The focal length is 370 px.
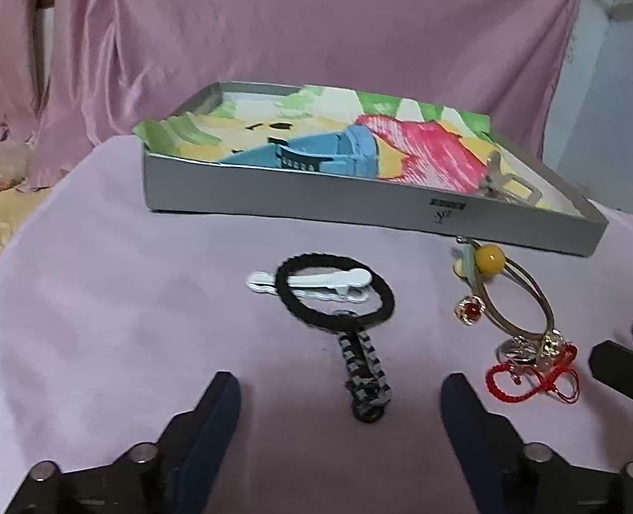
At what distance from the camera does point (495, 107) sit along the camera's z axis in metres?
1.00

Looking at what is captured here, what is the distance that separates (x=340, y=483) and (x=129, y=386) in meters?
0.08

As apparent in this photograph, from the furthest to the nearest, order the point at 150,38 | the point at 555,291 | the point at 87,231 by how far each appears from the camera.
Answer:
the point at 150,38
the point at 555,291
the point at 87,231

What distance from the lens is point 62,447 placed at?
9.1 centimetres

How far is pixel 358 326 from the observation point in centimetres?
15.2

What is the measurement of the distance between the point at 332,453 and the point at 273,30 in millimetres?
987

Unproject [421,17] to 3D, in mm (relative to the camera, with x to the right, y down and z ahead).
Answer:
(279, -680, 858)

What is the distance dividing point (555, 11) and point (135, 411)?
4.479ft

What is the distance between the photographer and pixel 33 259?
15.9cm

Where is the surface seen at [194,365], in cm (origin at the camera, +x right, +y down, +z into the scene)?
(-4.6, 4.0, 13.0)

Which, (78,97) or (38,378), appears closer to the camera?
(38,378)

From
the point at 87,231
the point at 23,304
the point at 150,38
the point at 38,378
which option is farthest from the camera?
the point at 150,38

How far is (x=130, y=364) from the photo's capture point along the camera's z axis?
0.12 metres

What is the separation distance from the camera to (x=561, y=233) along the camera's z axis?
0.23 meters

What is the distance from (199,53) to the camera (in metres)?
0.82

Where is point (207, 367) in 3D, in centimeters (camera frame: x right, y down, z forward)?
(-4.1, 4.0, 13.0)

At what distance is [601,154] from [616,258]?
3.745 ft

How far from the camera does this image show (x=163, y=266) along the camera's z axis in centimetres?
17.1

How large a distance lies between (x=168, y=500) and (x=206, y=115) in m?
0.35

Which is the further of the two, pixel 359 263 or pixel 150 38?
pixel 150 38

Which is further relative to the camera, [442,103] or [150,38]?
[442,103]

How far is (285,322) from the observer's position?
15.4 cm

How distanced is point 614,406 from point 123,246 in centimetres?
27.1
